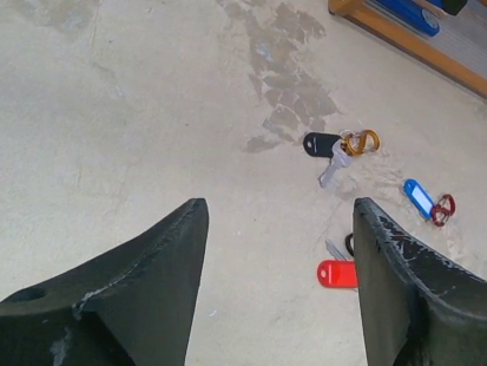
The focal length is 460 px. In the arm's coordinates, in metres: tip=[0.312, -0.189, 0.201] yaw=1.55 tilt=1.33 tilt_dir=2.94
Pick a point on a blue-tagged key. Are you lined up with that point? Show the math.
Blue-tagged key: at (419, 197)
Where the gripper would land if it went straight down: (110, 274)
Gap right in the picture ≈ 0.292 m
Gap up in the picture ≈ 0.099 m
Picture right, in the arm's axes = (cos(yaw), sin(yaw)) = (cos(1.55), sin(1.55)) = (0.021, 1.000)
Picture up, in the arm's axes = (-sin(yaw), cos(yaw)) = (-1.000, 0.021)
Move = gap right × picture right + gap up × picture up = 0.292 × (0.021, 1.000) + 0.099 × (-1.000, 0.021) = (-0.093, 0.294) m
Goal = tip + move = (0.312, -0.189) + (-0.093, 0.294) = (0.219, 0.105) m
Length of the move = √((-0.093)² + 0.294²) = 0.308 m
Lined up (within 0.02 m)? 0.308 ≥ 0.02, so no
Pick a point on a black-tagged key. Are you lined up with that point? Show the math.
Black-tagged key: at (321, 144)
Where the gripper would land if it went straight down: (110, 274)
Gap right in the picture ≈ 0.163 m
Gap up in the picture ≈ 0.126 m
Picture right, in the arm's axes = (cos(yaw), sin(yaw)) = (cos(1.55), sin(1.55)) = (0.021, 1.000)
Picture up, in the arm's axes = (-sin(yaw), cos(yaw)) = (-1.000, 0.021)
Move = gap right × picture right + gap up × picture up = 0.163 × (0.021, 1.000) + 0.126 × (-1.000, 0.021) = (-0.123, 0.166) m
Goal = tip + move = (0.312, -0.189) + (-0.123, 0.166) = (0.189, -0.023) m
Length of the move = √((-0.123)² + 0.166²) = 0.207 m
Lined up (within 0.02 m)? 0.207 ≥ 0.02, so no
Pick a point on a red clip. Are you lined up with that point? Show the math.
Red clip: at (442, 209)
Where the gripper would land if it went straight down: (110, 274)
Gap right in the picture ≈ 0.328 m
Gap up in the picture ≈ 0.092 m
Picture right, in the arm's axes = (cos(yaw), sin(yaw)) = (cos(1.55), sin(1.55)) = (0.021, 1.000)
Picture up, in the arm's axes = (-sin(yaw), cos(yaw)) = (-1.000, 0.021)
Move = gap right × picture right + gap up × picture up = 0.328 × (0.021, 1.000) + 0.092 × (-1.000, 0.021) = (-0.085, 0.330) m
Goal = tip + move = (0.312, -0.189) + (-0.085, 0.330) = (0.227, 0.141) m
Length of the move = √((-0.085)² + 0.330²) = 0.341 m
Lined up (within 0.02 m)? 0.341 ≥ 0.02, so no
